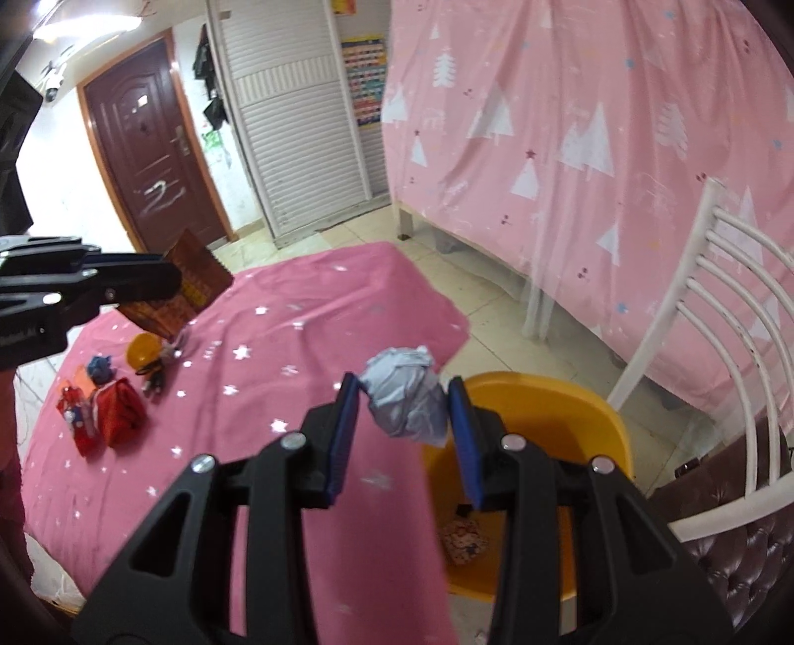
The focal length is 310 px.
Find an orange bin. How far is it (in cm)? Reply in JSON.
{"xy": [546, 397], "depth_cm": 29.1}
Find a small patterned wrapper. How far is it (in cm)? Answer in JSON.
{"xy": [463, 539], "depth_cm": 32.7}
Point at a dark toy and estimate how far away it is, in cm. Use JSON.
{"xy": [156, 379], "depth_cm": 20.0}
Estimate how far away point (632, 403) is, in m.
0.818
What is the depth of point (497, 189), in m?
1.017
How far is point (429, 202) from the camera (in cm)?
135.4
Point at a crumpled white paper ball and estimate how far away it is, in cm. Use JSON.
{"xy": [406, 397], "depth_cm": 10.3}
